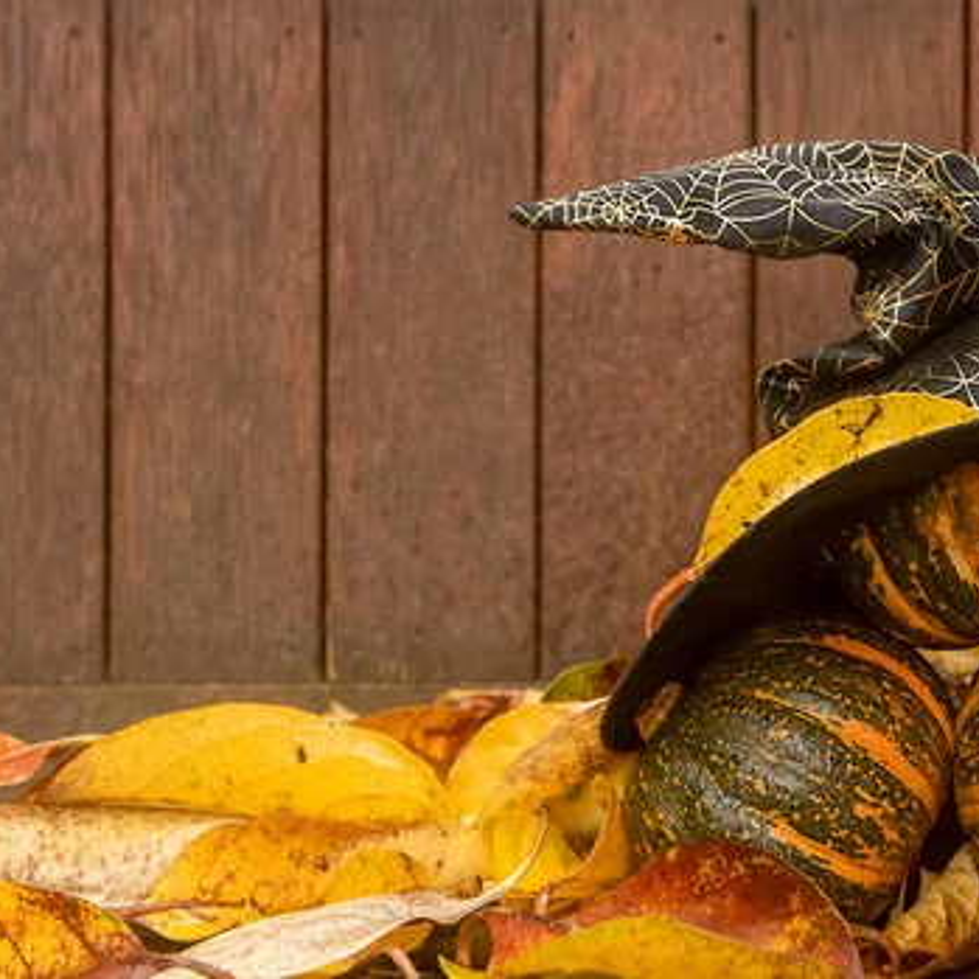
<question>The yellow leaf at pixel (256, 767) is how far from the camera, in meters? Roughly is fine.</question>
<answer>Estimated at 1.00m.</answer>
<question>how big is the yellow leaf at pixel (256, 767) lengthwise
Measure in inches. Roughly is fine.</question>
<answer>Probably 6in.</answer>
